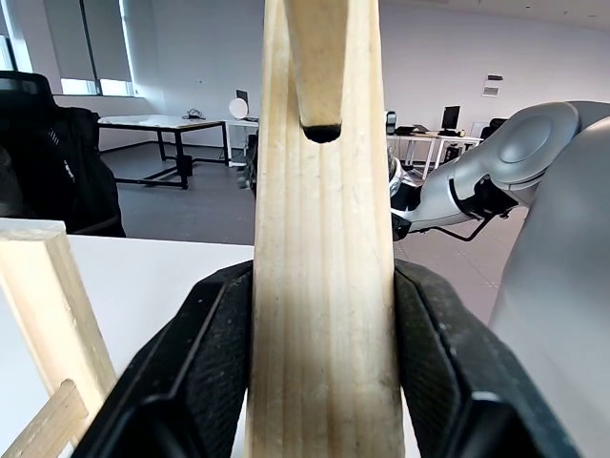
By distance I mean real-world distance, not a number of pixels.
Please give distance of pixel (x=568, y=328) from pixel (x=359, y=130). The distance is about 18.8 centimeters.
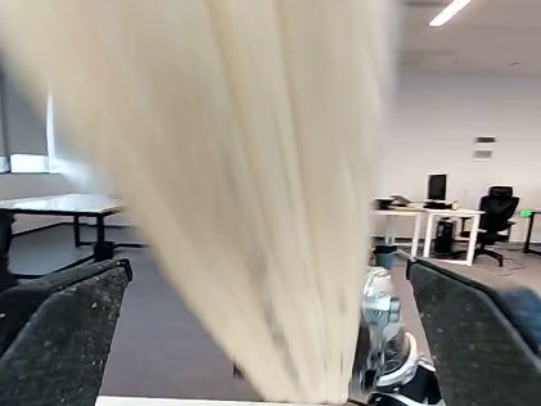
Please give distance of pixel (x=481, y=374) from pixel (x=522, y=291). The distance is about 1.6 centimeters.
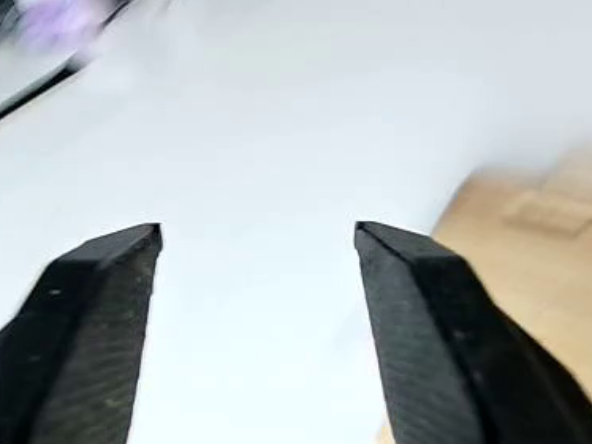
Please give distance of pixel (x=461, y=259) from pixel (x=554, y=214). The distance is about 22.1 centimeters.
